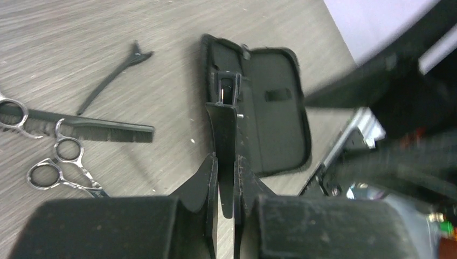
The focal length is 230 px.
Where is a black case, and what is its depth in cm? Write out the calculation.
Position in the image: (256, 74)
Opposite edges: (247, 47), (268, 174)
Size in pixels = √((268 − 247)² + (174 − 47)²) = 129 px
Physical size ≈ 21.3 cm
Distance = focal length × physical size ÷ size in pixels = 230 × 21.3 ÷ 129 = 38.0 cm
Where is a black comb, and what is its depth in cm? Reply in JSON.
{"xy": [81, 128], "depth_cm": 24.7}
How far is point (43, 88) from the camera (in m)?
0.236
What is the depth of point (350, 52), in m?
0.614
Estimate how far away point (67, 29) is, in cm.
25.8
